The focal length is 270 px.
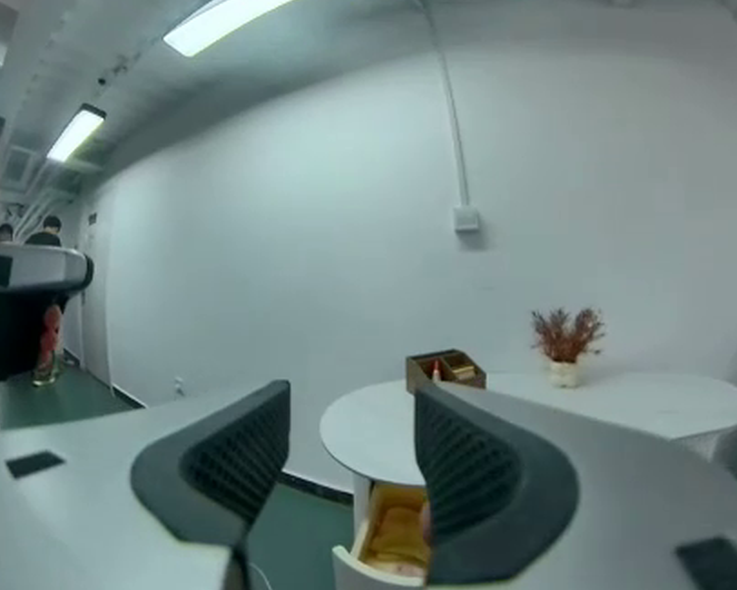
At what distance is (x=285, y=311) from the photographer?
1275mm

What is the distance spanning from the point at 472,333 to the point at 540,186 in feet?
2.002

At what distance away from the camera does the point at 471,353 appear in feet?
3.357

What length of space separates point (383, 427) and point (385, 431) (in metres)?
0.016

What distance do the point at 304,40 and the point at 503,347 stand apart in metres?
1.944

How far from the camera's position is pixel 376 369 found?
1144mm

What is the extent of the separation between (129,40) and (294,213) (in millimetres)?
1629

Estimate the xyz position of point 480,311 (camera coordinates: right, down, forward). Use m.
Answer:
(0.416, 0.068, 1.005)

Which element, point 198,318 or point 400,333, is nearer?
point 400,333

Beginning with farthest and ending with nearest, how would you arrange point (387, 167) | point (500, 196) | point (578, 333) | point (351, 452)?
point (387, 167), point (500, 196), point (578, 333), point (351, 452)

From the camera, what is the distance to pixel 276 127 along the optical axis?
4.140 ft

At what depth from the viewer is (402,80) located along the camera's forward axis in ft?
3.382

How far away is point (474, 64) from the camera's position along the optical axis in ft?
3.020

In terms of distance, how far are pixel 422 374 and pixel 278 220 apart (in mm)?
965

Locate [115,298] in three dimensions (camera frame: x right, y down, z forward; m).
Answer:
(-2.261, 0.128, 1.904)

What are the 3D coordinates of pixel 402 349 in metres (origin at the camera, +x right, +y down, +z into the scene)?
(0.134, 0.219, 1.106)

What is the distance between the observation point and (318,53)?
1.159 m

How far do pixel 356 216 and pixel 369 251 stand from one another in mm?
163

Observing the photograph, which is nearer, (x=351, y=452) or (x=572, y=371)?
(x=351, y=452)

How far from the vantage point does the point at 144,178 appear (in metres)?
1.740

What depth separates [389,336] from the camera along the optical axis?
1.120 m

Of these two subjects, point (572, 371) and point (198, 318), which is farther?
point (198, 318)

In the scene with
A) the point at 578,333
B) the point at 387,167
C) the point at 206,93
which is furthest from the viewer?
the point at 206,93
